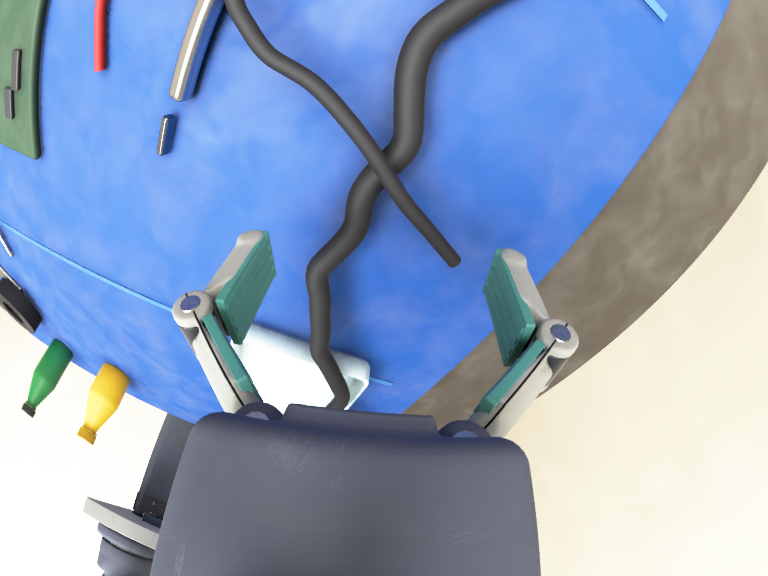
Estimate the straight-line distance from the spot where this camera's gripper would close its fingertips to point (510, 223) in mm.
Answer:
87

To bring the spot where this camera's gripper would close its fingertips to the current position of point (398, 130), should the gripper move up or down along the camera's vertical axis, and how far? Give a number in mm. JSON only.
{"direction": "up", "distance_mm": 57}

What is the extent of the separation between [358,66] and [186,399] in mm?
471

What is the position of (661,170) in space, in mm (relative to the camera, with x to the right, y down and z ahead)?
(178, -75, 138)

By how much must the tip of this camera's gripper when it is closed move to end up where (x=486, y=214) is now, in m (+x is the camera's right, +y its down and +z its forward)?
(0.060, -0.029, 0.034)

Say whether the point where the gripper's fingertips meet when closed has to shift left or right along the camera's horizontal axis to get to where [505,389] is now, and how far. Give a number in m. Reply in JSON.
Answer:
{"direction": "right", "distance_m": 0.034}

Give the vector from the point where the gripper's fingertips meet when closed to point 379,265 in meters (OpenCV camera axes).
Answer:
(-0.001, -0.002, 0.064)

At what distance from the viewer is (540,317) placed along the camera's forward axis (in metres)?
0.098

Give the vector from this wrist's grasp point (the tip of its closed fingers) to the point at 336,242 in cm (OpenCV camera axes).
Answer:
(-2.3, -1.2, 2.8)

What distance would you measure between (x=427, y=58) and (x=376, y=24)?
3.0 centimetres

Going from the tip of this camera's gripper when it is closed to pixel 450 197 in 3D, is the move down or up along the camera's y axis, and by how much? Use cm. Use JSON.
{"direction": "up", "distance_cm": 3.7}

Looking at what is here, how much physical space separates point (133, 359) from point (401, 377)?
35.9 centimetres

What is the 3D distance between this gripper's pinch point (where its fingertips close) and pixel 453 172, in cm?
6.4

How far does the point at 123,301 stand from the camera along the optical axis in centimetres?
24.6

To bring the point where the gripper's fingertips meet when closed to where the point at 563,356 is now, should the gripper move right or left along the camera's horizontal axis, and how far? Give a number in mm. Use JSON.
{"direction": "right", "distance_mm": 58}

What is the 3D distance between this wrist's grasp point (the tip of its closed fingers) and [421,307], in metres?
0.095

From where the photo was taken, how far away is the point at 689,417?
1.618 feet

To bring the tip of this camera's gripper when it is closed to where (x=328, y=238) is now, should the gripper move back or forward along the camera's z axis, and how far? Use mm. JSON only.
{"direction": "forward", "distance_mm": 52}

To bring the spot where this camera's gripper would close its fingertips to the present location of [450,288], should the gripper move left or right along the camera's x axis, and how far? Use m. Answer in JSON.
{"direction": "right", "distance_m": 0.046}

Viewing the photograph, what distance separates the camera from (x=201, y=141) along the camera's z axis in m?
0.145
